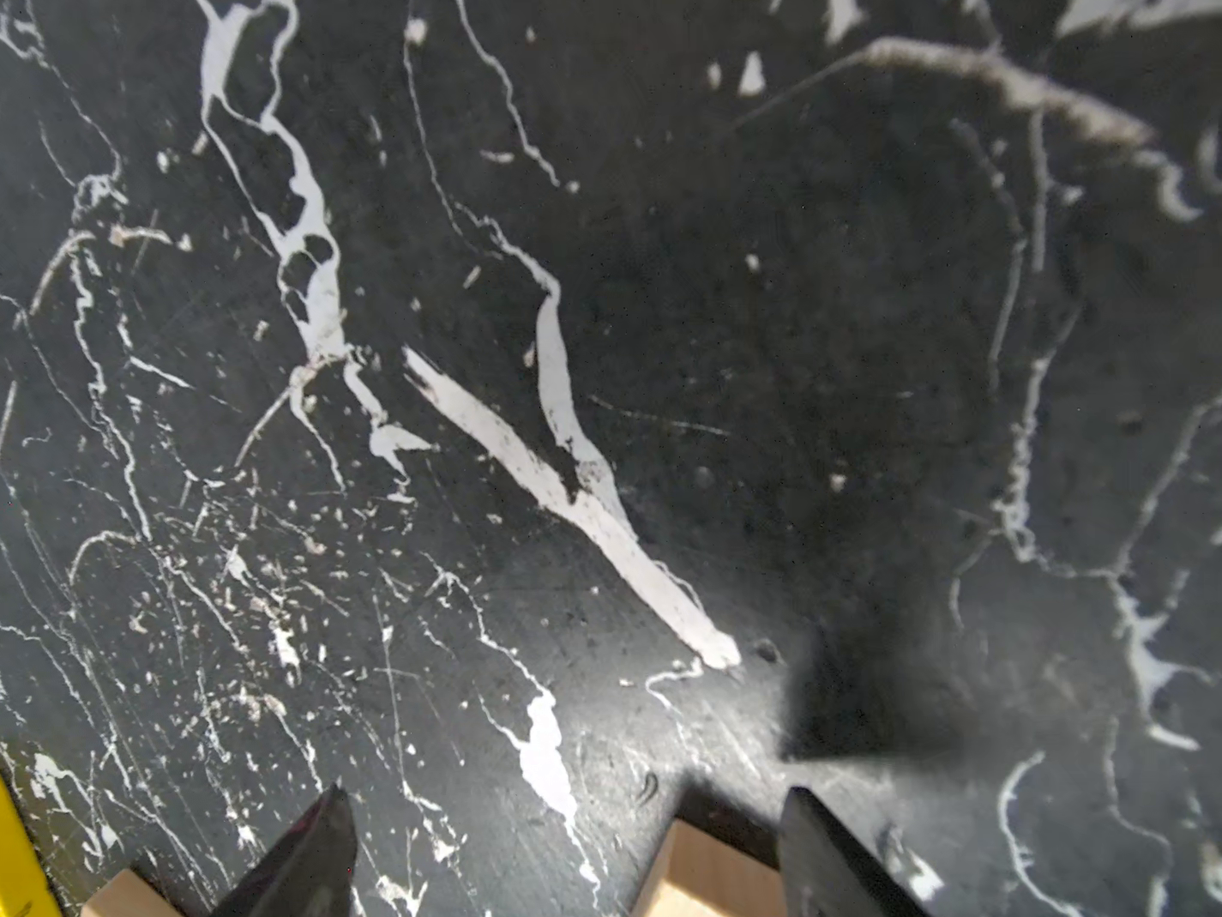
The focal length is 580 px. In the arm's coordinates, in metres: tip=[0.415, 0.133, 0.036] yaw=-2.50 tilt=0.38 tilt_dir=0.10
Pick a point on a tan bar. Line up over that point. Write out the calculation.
Tan bar: pixel (716, 914)
Where the gripper would land: (610, 730)
Gap right in the image ~ 0.023 m
Gap up in the image ~ -0.021 m
Image right, in the arm's axes = (cos(yaw), sin(yaw)) = (cos(-2.50), sin(-2.50)) = (-0.801, -0.598)
Image up, in the arm's axes = (-sin(yaw), cos(yaw)) = (0.598, -0.801)
Move = gap right * image right + gap up * image up = 0.023 * (-0.801, -0.598) + (-0.021) * (0.598, -0.801) = (-0.031, 0.003) m
New position = tip + move = (0.415, 0.133) + (-0.031, 0.003) = (0.384, 0.136) m
Distance to move = sqrt((-0.031)**2 + 0.003**2) = 0.031 m
Lined up before moving (within 0.02 m)? 0.031 >= 0.02, so no
